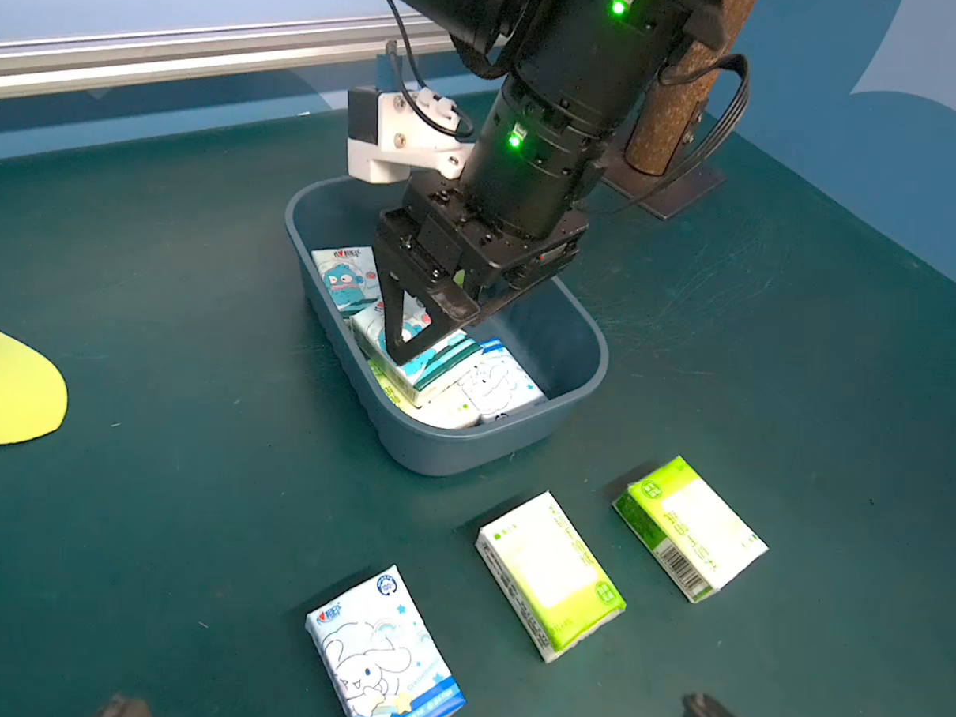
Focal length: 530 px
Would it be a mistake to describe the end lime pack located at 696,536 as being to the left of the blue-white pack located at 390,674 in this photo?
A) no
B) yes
B

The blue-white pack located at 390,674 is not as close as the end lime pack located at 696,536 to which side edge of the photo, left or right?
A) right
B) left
A

